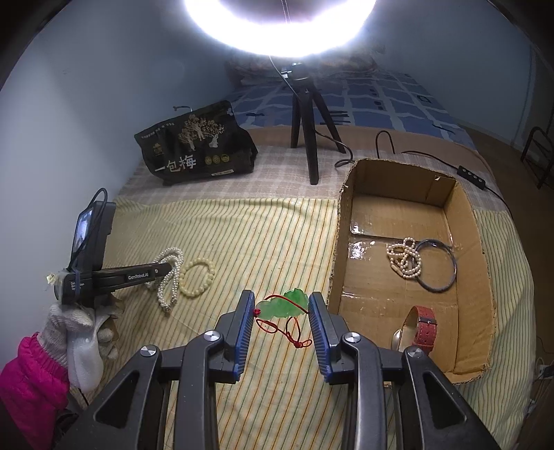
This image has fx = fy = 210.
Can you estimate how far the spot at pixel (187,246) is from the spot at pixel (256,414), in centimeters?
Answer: ~26.3 centimeters
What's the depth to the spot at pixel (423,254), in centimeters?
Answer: Close to 23.2 centimeters.
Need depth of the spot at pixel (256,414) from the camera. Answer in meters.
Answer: The spot at pixel (256,414) sits about 0.172 meters away.
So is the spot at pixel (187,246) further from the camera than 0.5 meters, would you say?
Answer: No.
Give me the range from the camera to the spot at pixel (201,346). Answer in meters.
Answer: 0.073 meters or so.
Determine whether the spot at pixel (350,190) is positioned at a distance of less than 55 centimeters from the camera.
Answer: Yes.
